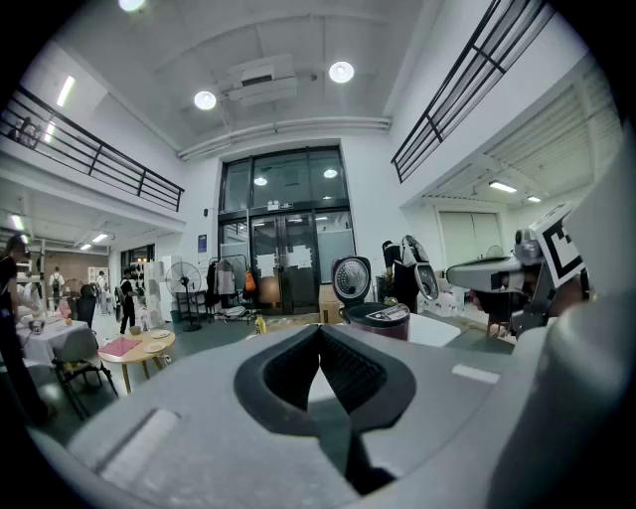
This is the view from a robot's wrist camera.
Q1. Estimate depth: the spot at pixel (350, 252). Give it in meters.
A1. 3.479 meters

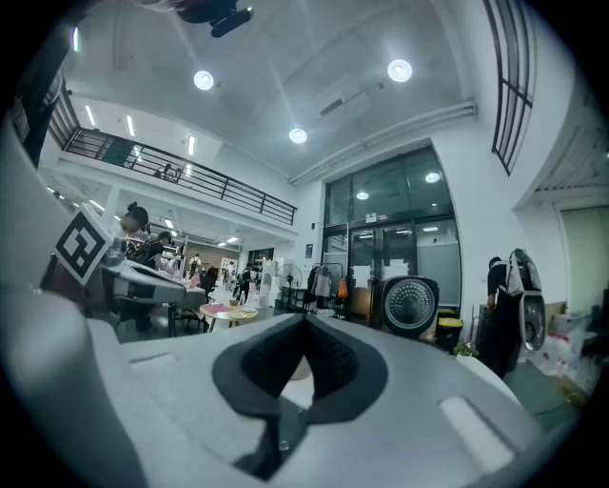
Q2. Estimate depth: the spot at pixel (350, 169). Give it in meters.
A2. 4.019 meters

